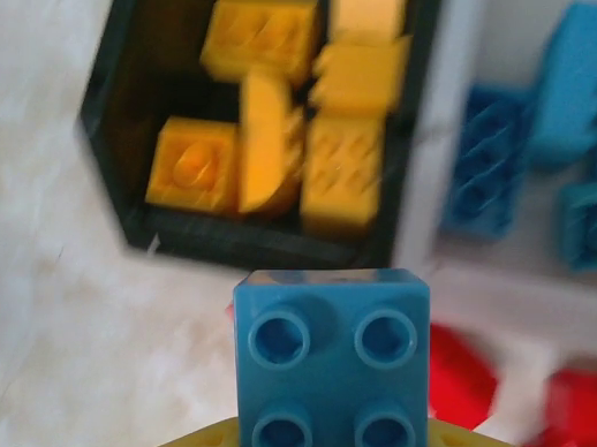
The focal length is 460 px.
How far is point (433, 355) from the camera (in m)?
0.182
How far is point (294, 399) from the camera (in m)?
0.073
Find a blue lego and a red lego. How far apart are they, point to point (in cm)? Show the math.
Blue lego: pixel (333, 342), depth ≈ 7.2 cm
Red lego: pixel (591, 408), depth ≈ 17.1 cm
Gap across the image ≈ 10.9 cm
Depth gap = 17.1 - 7.2 = 9.9 cm
Distance = √(gap across the image² + depth gap²) = √(10.9² + 9.9²) = 14.7 cm
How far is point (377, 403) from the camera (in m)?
0.073
